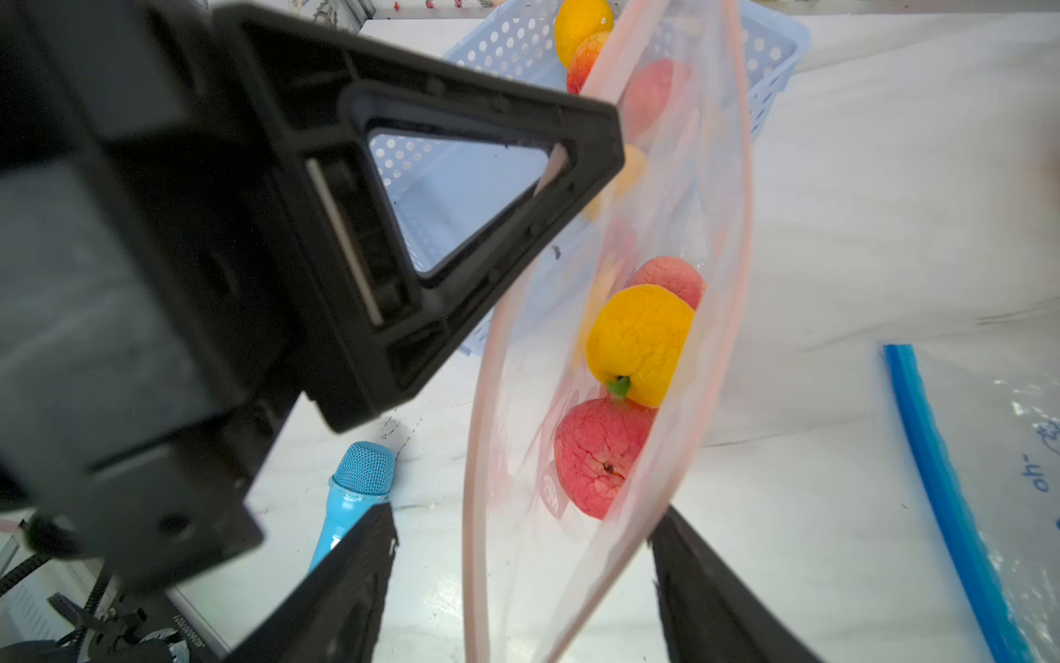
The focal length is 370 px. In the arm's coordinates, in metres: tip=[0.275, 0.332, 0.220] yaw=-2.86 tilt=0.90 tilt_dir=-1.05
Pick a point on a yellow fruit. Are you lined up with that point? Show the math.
Yellow fruit: at (576, 31)
Where the gripper would land, going straight down: (599, 503)
Error right in the picture ≈ 0.015 m (measured in the arm's xy plane; from this camera angle, the point appears left of the landing spot)
Error up in the picture ≈ 0.397 m
Picture right, in the arm's axes = (cos(yaw), sin(yaw)) = (cos(-2.86), sin(-2.86)) = (-0.961, -0.278)
Picture up, in the arm's axes = (-sin(yaw), cos(yaw)) = (0.278, -0.961)
Move = error right × picture right + error up × picture up = 0.015 × (-0.961, -0.278) + 0.397 × (0.278, -0.961) = (0.096, -0.386) m
Goal = tip + move = (0.275, 0.332) + (0.096, -0.386) = (0.371, -0.054) m
Distance to move = √(0.096² + (-0.386)²) = 0.398 m
Lined up (within 0.02 m)? 0.398 ≥ 0.02, so no
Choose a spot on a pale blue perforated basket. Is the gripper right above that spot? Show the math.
Pale blue perforated basket: at (505, 45)
Where the gripper would land, going straight down: (599, 503)
Error right in the picture ≈ -0.057 m
Error up in the picture ≈ 0.402 m
Picture right, in the arm's axes = (cos(yaw), sin(yaw)) = (cos(-2.86), sin(-2.86)) = (-0.961, -0.278)
Picture up, in the arm's axes = (-sin(yaw), cos(yaw)) = (0.278, -0.961)
Move = error right × picture right + error up × picture up = -0.057 × (-0.961, -0.278) + 0.402 × (0.278, -0.961) = (0.167, -0.370) m
Goal = tip + move = (0.275, 0.332) + (0.167, -0.370) = (0.442, -0.038) m
Distance to move = √(0.167² + (-0.370)²) = 0.406 m
Lined up (within 0.02 m)? 0.406 ≥ 0.02, so no
